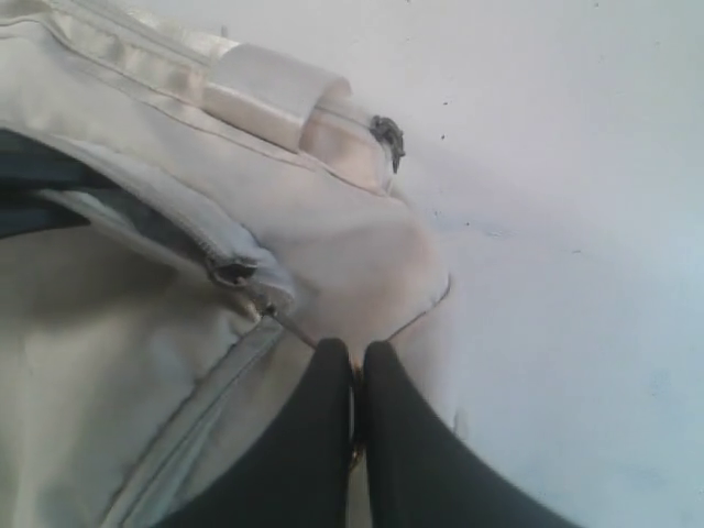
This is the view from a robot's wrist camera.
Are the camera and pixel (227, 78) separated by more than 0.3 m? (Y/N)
N.
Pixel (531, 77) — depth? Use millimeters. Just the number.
357
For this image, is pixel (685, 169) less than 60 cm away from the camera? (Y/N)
Y.
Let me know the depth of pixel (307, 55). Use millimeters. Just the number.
350
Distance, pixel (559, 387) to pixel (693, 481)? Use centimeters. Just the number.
9.5
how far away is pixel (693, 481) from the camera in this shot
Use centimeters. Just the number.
32.1
